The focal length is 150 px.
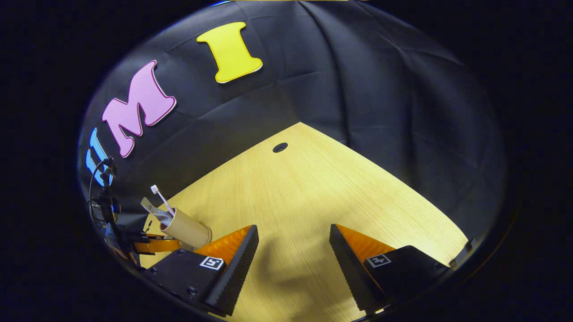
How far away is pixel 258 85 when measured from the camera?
0.416 meters

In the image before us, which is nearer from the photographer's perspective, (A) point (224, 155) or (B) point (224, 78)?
(B) point (224, 78)

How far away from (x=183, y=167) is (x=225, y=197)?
306mm

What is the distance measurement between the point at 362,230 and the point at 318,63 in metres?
0.569

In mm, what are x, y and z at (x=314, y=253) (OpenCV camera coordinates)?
(37, 138, 161)

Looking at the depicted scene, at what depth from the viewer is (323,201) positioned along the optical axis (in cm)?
23.0

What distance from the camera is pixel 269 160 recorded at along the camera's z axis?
407 mm

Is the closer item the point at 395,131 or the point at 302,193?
the point at 302,193

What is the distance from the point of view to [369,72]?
30.0cm

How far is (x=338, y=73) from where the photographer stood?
1.242ft

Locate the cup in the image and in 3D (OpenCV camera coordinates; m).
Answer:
(187,230), at (-0.212, 0.158, 0.222)

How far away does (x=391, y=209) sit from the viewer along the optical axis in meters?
0.162

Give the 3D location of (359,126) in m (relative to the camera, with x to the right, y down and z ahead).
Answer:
(0.269, -0.161, 0.470)

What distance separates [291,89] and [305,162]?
0.329m

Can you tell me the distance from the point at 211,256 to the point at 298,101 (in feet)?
1.829

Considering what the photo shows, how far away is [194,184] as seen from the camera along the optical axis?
51.8cm

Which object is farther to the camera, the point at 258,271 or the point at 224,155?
the point at 224,155

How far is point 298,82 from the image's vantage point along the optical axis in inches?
17.46
